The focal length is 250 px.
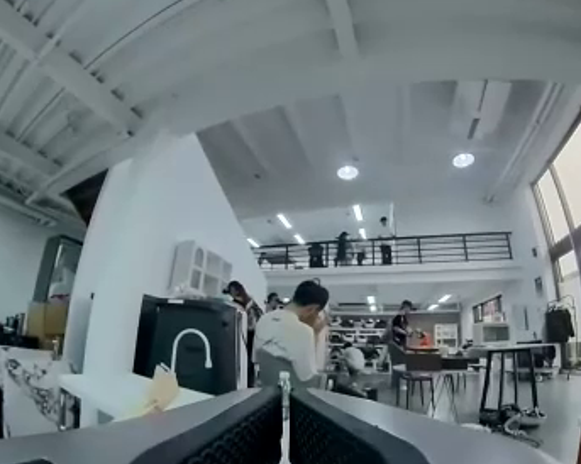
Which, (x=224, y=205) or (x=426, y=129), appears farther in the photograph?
(x=426, y=129)

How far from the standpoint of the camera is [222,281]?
342.6cm

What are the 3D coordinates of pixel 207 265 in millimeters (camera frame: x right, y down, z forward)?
(-1065, 412, 3146)

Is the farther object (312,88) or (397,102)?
(397,102)

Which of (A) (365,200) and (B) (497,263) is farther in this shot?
(A) (365,200)

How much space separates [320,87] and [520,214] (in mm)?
6329

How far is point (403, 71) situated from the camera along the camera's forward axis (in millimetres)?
1300

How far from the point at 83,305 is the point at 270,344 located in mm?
1676

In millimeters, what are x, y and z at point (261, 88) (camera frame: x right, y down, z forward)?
(-185, -946, 1583)

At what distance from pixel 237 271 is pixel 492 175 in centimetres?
667.8

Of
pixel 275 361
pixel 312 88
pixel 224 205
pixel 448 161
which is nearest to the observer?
pixel 275 361

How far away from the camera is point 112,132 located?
6.712 ft

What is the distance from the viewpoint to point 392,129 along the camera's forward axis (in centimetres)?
543.9

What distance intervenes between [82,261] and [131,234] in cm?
85.2

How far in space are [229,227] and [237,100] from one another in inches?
104.89

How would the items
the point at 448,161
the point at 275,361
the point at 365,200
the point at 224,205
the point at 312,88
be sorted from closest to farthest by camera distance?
the point at 275,361
the point at 312,88
the point at 224,205
the point at 448,161
the point at 365,200

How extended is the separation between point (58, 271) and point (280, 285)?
5200 millimetres

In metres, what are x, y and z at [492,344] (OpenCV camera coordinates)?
(2.040, 1.076, 2.006)

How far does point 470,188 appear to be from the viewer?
20.300 ft

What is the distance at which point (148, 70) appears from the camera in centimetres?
161.7

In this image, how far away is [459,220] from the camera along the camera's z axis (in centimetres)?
605.6

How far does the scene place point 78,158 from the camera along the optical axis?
2.22 m

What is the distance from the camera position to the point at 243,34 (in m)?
1.42
